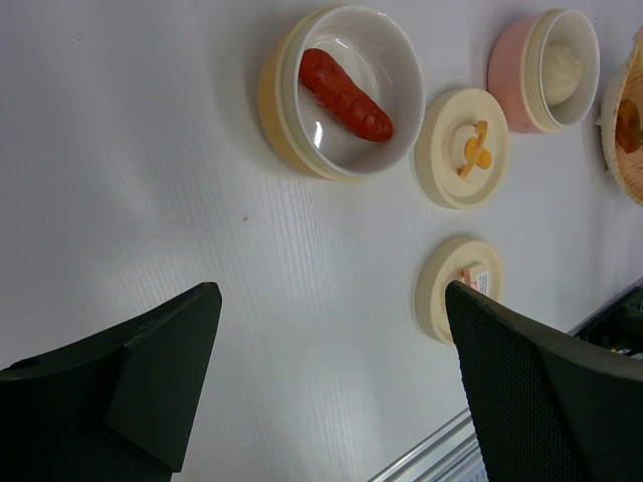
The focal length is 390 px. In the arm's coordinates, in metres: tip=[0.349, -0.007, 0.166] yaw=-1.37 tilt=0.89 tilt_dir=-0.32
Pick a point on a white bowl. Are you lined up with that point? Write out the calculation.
White bowl: pixel (363, 39)
Going straight down, the gripper lands at: (220, 244)
Gap right in the image ≈ 0.100 m
Gap up in the image ≈ 0.145 m
Image right, in the arm's axes = (cos(yaw), sin(yaw)) = (cos(-1.37), sin(-1.37)) = (0.199, -0.980)
Image up, in the arm's axes = (-sin(yaw), cos(yaw)) = (0.980, 0.199)
Move = gap right · image right + gap up · image up = 0.100 · (0.199, -0.980) + 0.145 · (0.980, 0.199) = (0.162, -0.069) m
Target = tip + move = (0.349, -0.007) + (0.162, -0.069) = (0.511, -0.076) m
Distance to move = √(0.162² + (-0.069)²) = 0.176 m
Lined up (within 0.02 m)? 0.176 ≥ 0.02, so no
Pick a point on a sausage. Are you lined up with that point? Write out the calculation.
Sausage: pixel (352, 107)
Going straight down, the gripper lands at: (220, 244)
Gap right in the image ≈ 0.081 m
Gap up in the image ≈ 0.094 m
Image right, in the arm's axes = (cos(yaw), sin(yaw)) = (cos(-1.37), sin(-1.37)) = (0.199, -0.980)
Image up, in the arm's axes = (-sin(yaw), cos(yaw)) = (0.980, 0.199)
Move = gap right · image right + gap up · image up = 0.081 · (0.199, -0.980) + 0.094 · (0.980, 0.199) = (0.108, -0.061) m
Target = tip + move = (0.349, -0.007) + (0.108, -0.061) = (0.457, -0.068) m
Distance to move = √(0.108² + (-0.061)²) = 0.124 m
Lined up (within 0.02 m)? 0.124 ≥ 0.02, so no
